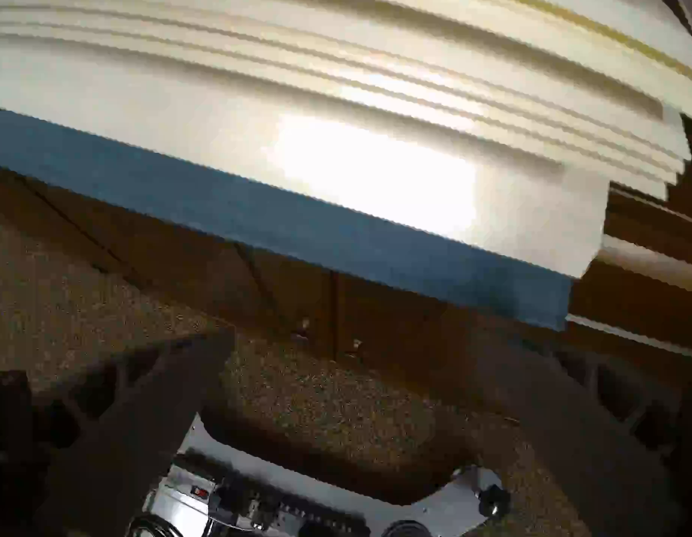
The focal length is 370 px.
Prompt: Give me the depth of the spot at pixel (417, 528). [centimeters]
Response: 64.0 centimeters

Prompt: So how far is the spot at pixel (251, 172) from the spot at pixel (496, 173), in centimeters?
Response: 7.3 centimeters

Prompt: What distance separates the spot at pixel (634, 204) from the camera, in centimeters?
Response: 12.3 centimeters

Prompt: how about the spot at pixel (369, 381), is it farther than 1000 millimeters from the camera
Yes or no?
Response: no

